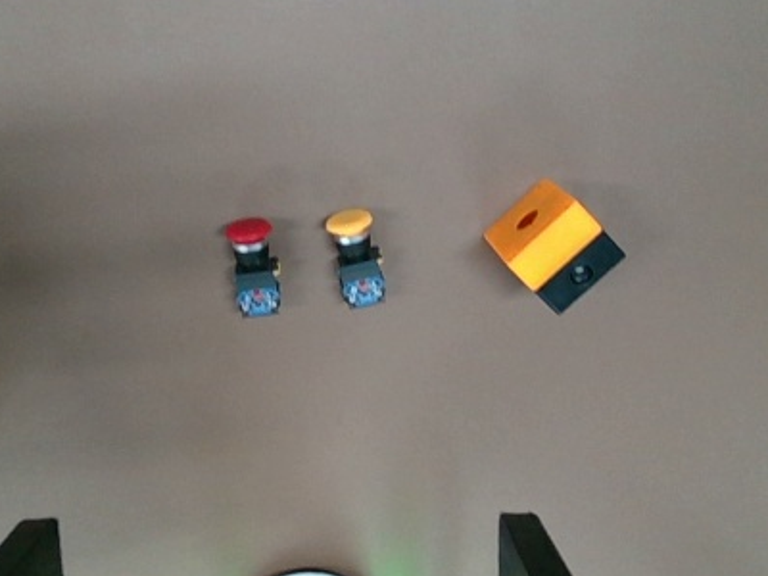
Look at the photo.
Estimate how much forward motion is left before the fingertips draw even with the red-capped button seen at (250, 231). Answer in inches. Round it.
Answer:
17 inches
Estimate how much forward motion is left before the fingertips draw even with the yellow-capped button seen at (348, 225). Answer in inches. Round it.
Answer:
17 inches
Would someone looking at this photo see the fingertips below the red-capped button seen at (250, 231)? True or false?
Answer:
true
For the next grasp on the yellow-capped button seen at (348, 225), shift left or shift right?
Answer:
right
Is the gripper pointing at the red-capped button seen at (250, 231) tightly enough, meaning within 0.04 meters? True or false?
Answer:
false
